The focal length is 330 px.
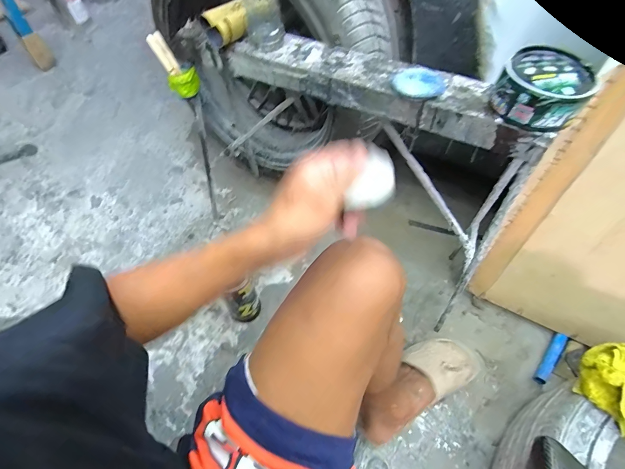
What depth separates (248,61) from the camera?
2.040 ft

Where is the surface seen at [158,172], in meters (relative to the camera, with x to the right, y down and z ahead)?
(-0.539, -0.218, 1.166)

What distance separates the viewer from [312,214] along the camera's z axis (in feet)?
0.969

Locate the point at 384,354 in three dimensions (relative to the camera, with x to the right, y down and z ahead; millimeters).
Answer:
(92, 154, 428)

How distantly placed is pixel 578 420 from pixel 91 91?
1900 millimetres

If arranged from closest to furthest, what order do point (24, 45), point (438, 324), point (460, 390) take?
point (460, 390), point (438, 324), point (24, 45)

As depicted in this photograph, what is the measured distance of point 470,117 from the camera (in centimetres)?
49.5

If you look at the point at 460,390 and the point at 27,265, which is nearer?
the point at 460,390

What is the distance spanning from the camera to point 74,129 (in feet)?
4.274

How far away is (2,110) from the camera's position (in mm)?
1358

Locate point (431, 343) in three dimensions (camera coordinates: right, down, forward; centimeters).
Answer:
(26.5, 24.4, 74.2)

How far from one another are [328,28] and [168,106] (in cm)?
95.1

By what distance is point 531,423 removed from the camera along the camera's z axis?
0.583m

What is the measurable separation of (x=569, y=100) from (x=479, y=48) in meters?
0.324

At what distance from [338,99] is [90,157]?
3.427 ft

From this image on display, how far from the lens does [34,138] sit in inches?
51.68

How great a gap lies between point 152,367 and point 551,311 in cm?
95.1

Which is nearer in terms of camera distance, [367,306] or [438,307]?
[367,306]

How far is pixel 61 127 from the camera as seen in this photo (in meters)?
1.323

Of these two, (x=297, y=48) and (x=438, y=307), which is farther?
(x=438, y=307)

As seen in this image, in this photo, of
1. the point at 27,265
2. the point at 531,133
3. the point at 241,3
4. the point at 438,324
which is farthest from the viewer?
the point at 27,265

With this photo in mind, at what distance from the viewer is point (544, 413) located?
0.574m

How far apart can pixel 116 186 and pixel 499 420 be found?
4.187 ft
